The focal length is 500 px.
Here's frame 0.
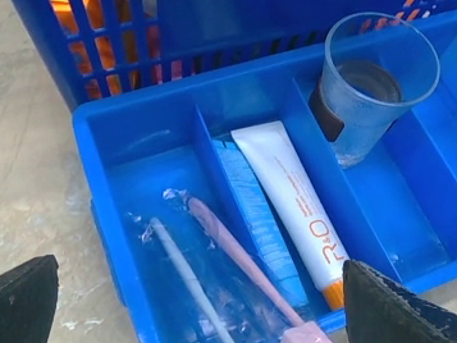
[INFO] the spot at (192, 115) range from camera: 389 mm
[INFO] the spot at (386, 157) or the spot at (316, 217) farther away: the spot at (386, 157)
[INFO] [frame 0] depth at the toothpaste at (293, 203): 385 mm
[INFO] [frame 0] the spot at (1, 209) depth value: 390 mm
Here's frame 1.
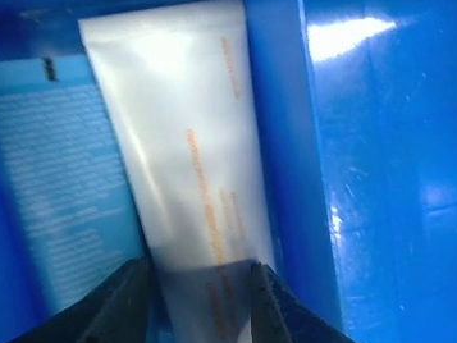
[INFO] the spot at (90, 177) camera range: 145 mm
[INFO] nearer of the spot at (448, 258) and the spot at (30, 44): the spot at (30, 44)
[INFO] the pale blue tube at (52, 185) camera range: 138 mm
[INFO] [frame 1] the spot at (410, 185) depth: 177 mm
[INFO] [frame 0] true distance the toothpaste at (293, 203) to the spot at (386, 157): 116 mm
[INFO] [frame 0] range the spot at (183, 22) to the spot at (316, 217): 172 mm
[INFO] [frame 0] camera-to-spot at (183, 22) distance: 322 mm
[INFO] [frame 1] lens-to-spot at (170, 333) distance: 164 mm
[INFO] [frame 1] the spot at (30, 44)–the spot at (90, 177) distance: 43 mm
